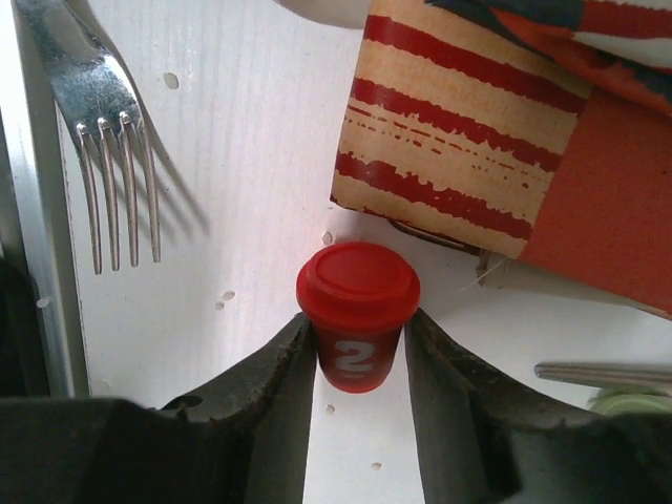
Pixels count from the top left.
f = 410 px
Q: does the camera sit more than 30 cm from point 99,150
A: No.
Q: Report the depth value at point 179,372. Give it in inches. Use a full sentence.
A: From the viewpoint of this photo, point 179,372 is 6.5 in away.
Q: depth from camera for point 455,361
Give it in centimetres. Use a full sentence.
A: The estimated depth of point 455,361 from the camera is 8.9 cm.
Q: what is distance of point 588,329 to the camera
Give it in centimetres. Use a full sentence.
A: The depth of point 588,329 is 14.7 cm.
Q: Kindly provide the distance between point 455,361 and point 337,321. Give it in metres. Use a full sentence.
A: The distance separating point 455,361 and point 337,321 is roughly 0.034 m.
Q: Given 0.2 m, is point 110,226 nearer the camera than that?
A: Yes.
